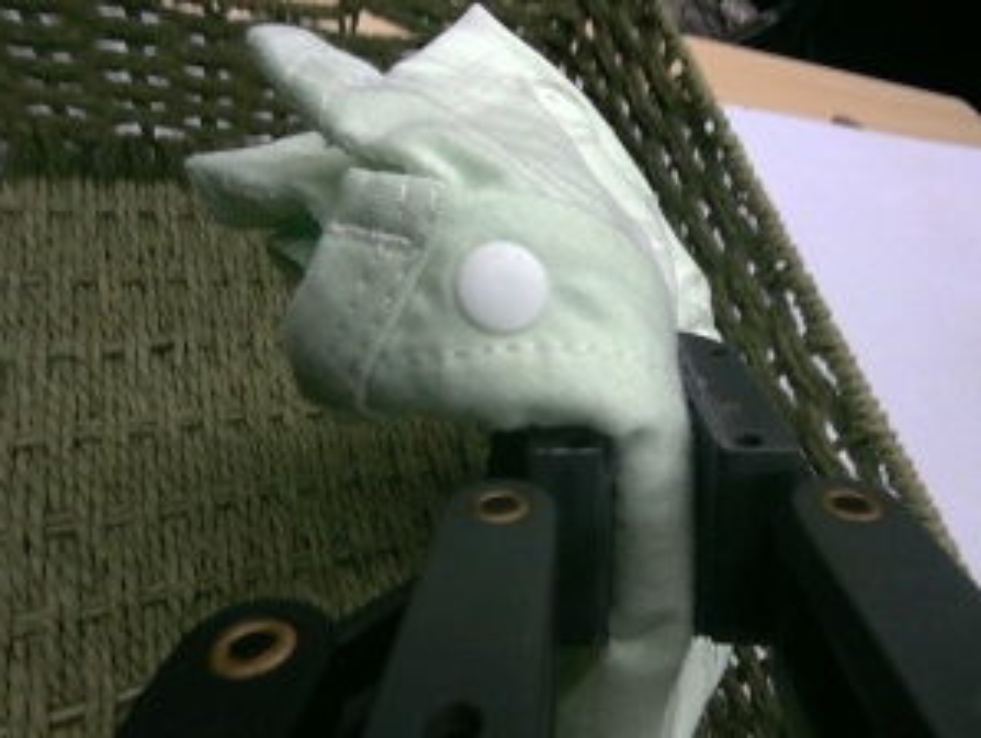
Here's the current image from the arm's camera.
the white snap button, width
The white snap button is roughly 1.0 centimeters across.
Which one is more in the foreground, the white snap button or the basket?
Of the basket and the white snap button, the one nearer the lens is the white snap button.
